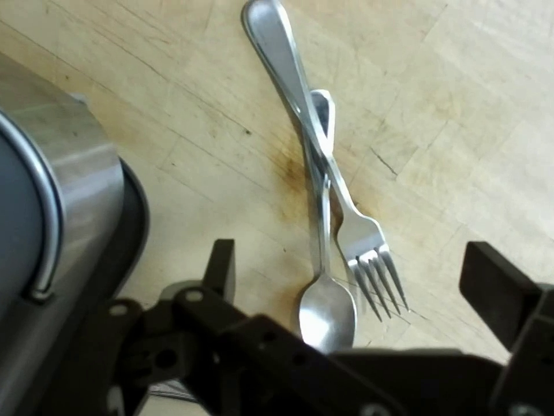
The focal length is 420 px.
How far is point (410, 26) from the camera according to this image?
0.768ft

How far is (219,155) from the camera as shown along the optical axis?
0.804 feet

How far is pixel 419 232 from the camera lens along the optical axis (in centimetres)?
26.1

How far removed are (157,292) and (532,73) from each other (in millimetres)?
254

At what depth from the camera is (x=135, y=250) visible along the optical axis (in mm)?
206

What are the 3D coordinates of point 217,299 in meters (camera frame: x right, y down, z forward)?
(-0.016, 0.025, 0.114)

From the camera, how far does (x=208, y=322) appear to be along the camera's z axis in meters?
0.10

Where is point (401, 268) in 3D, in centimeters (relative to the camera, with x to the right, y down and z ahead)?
(7.8, 3.8, 26.6)

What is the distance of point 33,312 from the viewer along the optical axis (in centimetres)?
13.2

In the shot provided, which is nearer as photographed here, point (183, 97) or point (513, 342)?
point (513, 342)

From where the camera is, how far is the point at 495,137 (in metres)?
0.25

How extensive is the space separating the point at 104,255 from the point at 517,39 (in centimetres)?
24.9

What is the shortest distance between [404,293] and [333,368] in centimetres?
20.4

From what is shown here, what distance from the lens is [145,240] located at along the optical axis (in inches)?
8.08

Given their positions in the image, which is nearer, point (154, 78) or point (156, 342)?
point (156, 342)

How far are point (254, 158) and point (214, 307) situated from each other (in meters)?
0.15

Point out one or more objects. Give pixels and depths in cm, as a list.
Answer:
- fork [359,234]: 25.9 cm
- silver spoon [326,315]: 26.6 cm
